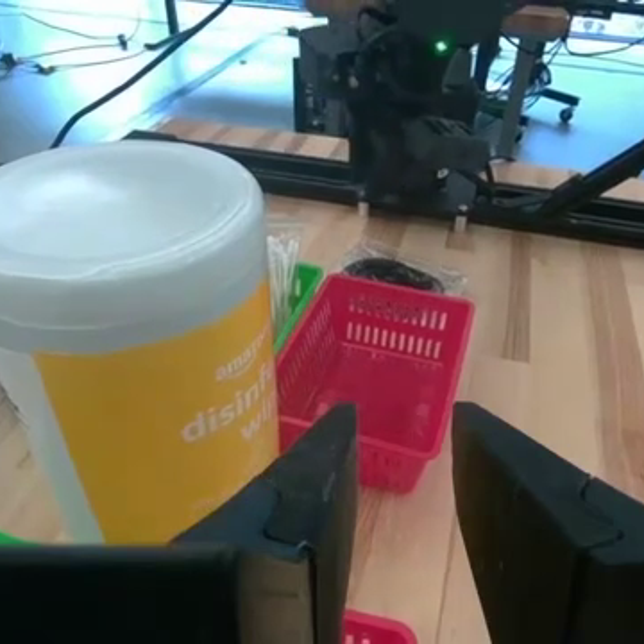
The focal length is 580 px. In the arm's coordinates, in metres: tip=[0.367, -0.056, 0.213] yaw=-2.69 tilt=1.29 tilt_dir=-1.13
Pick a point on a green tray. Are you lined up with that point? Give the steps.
Green tray: at (310, 274)
Going straight down, the gripper lands: below the picture
Gap right in the picture ≈ -0.044 m
Gap up in the picture ≈ 0.313 m
Picture right, in the arm's axes = (cos(yaw), sin(yaw)) = (cos(-2.69), sin(-2.69)) = (-0.900, -0.436)
Picture up, in the arm's axes = (-sin(yaw), cos(yaw)) = (0.436, -0.900)
Move = gap right · picture right + gap up · picture up = -0.044 · (-0.900, -0.436) + 0.313 · (0.436, -0.900) = (0.176, -0.263) m
Goal = tip + move = (0.367, -0.056) + (0.176, -0.263) = (0.543, -0.319) m
Distance to move = √(0.176² + (-0.263)²) = 0.316 m
Lined up (within 0.02 m)? 0.316 ≥ 0.02, so no
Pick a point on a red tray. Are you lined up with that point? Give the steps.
Red tray: at (374, 351)
Going straight down, the gripper lands: below the picture
Gap right in the picture ≈ 0.009 m
Gap up in the picture ≈ 0.289 m
Picture right, in the arm's axes = (cos(yaw), sin(yaw)) = (cos(-2.69), sin(-2.69)) = (-0.900, -0.436)
Picture up, in the arm's axes = (-sin(yaw), cos(yaw)) = (0.436, -0.900)
Move = gap right · picture right + gap up · picture up = 0.009 · (-0.900, -0.436) + 0.289 · (0.436, -0.900) = (0.118, -0.264) m
Goal = tip + move = (0.367, -0.056) + (0.118, -0.264) = (0.485, -0.320) m
Distance to move = √(0.118² + (-0.264)²) = 0.289 m
Lined up (within 0.02 m)? 0.289 ≥ 0.02, so no
